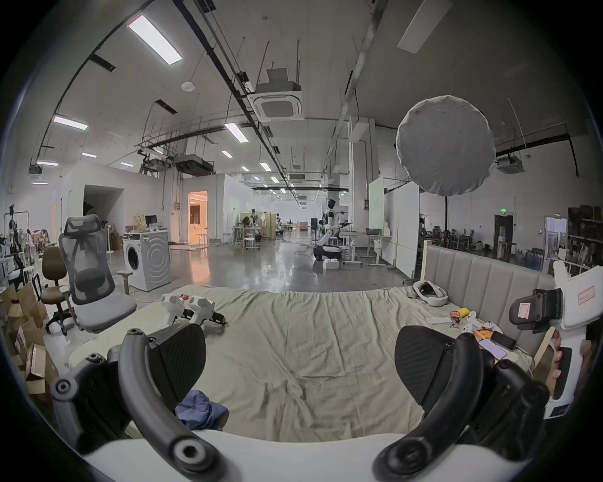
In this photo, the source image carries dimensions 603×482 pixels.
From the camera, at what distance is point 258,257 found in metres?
4.844

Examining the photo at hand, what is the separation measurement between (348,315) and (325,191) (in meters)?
7.140

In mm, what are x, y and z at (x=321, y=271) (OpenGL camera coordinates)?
(411, -622, -3663)

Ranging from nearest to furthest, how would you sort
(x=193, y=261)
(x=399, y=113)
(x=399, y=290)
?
(x=399, y=290) → (x=193, y=261) → (x=399, y=113)

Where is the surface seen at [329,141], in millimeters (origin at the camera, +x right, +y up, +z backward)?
(1245, 4458, -7009)

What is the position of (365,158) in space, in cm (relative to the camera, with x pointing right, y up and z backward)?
(240.0, 312.0, -596.0)

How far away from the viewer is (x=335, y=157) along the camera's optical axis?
23.560ft

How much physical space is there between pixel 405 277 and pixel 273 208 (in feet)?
19.757

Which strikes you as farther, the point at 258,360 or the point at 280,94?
the point at 280,94

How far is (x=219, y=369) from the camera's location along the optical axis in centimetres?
47.1

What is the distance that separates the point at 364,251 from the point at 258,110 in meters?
4.880

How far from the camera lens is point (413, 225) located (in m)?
2.739

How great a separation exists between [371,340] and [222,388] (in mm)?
610

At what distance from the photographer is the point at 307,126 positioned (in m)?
6.497

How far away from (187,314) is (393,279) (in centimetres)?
322.9

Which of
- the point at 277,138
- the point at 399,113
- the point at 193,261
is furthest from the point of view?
the point at 277,138

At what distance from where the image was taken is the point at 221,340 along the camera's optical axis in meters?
0.643

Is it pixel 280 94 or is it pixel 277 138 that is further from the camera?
pixel 277 138

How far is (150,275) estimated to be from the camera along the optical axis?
1929 millimetres

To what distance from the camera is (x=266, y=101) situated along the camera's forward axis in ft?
8.665

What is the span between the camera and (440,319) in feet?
2.343

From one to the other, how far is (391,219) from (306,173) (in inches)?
203.57

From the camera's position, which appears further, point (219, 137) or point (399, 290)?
point (219, 137)
